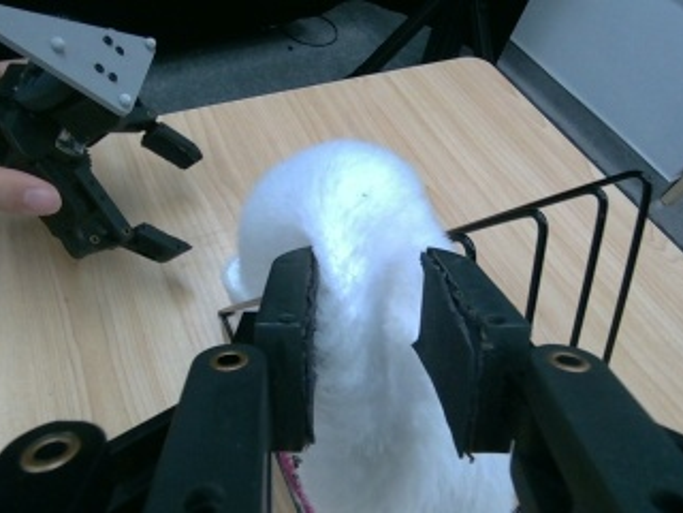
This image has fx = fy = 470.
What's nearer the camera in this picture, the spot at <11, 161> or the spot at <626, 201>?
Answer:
the spot at <11, 161>
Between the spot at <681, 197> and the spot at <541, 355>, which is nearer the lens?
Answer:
the spot at <541, 355>
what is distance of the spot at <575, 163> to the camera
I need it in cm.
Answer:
46.2 cm
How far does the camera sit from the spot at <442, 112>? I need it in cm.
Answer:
47.8 cm
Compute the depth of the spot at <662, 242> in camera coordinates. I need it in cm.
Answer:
41.8 cm
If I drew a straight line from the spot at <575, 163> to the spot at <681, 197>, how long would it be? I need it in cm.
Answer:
114.6 cm
